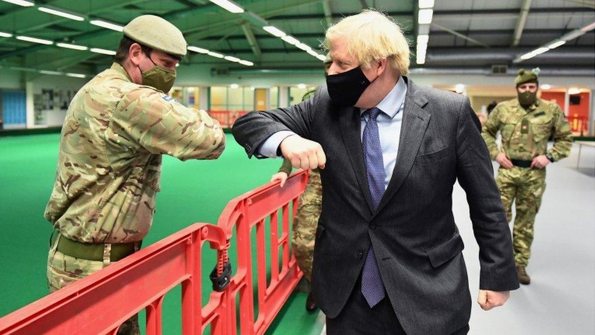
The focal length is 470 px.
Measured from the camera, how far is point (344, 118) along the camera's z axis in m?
1.59

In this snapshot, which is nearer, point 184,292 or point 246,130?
point 246,130

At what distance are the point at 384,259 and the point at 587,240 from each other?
507 cm

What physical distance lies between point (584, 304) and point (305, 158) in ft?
11.3

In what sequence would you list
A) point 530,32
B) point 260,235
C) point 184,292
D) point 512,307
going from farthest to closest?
point 530,32, point 512,307, point 260,235, point 184,292

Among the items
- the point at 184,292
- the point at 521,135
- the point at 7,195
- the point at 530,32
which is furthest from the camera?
the point at 530,32

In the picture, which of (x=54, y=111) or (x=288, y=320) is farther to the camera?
(x=54, y=111)

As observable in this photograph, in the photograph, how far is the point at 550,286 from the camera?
13.4 feet

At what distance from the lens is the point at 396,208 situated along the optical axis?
1.51 m

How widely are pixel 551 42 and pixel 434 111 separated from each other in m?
18.5

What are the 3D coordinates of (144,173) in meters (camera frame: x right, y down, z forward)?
(-0.64, 0.02, 1.95)

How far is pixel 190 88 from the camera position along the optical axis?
31.0 metres

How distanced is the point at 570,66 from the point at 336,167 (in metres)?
24.3

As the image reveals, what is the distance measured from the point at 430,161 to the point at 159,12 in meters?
15.4

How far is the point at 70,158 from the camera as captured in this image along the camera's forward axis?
6.03ft

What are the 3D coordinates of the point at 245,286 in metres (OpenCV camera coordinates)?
(-0.31, 0.70, 2.76)

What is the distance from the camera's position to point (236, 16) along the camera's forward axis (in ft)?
56.3

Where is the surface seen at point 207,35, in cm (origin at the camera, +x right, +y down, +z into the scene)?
(-371, -541, 1928)

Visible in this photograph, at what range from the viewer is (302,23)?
2148 centimetres

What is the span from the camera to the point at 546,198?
26.2 ft

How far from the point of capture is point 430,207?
60.2 inches

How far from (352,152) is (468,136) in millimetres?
372

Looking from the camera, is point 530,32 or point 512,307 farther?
point 530,32
